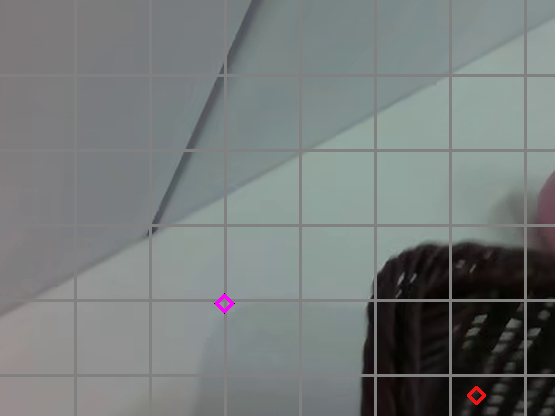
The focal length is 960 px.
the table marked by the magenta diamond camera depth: 0.39 m
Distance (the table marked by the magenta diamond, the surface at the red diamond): 0.10 m
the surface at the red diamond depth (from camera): 0.35 m
